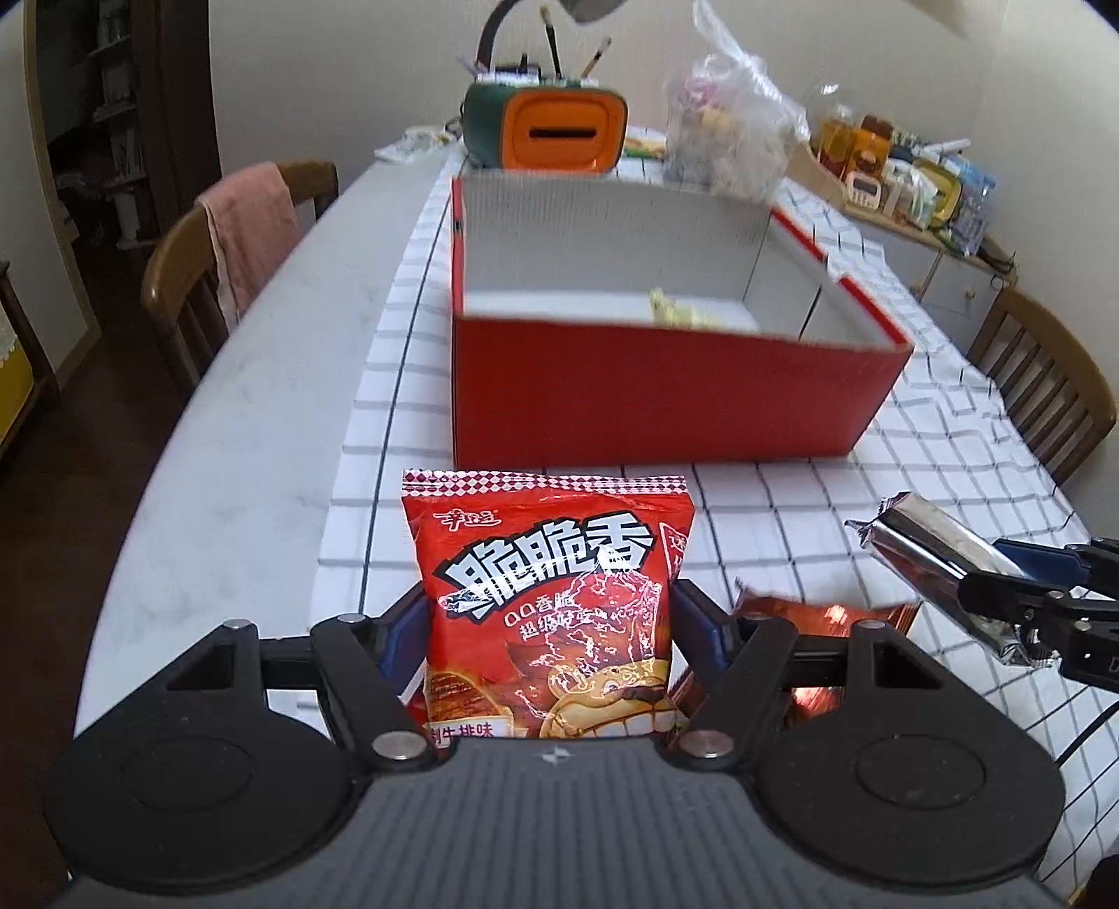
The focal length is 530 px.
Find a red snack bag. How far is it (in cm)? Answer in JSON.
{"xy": [545, 575], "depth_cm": 13.2}
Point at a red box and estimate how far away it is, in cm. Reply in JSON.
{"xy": [565, 373], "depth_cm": 24.4}
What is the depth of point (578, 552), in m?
0.136
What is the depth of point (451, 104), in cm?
87.0
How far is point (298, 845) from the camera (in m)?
0.039
